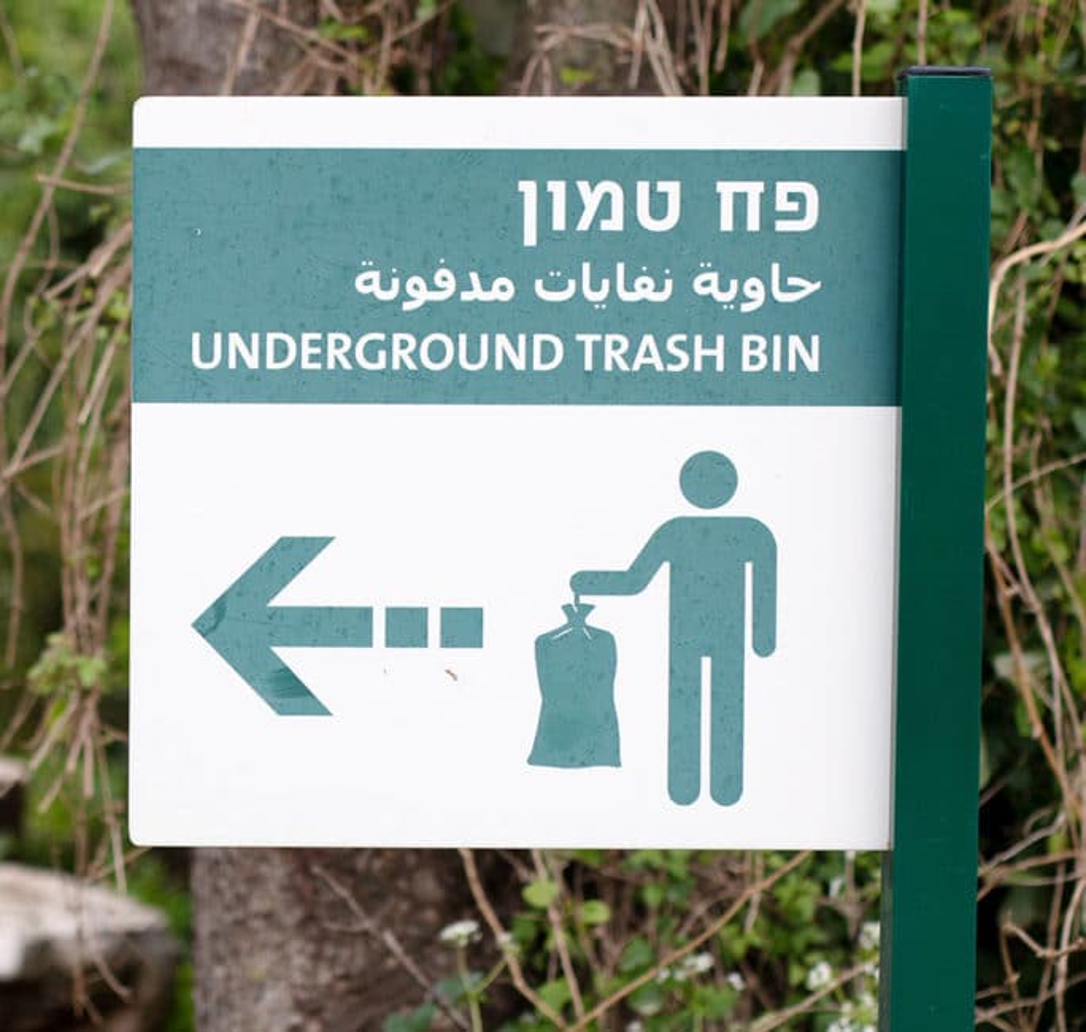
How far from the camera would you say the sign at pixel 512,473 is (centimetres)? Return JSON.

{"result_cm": 129.1}

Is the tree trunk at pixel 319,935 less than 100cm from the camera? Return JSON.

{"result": false}

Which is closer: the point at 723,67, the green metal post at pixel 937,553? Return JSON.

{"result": "green metal post at pixel 937,553"}

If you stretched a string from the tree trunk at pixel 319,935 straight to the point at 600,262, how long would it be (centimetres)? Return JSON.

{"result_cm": 85.7}

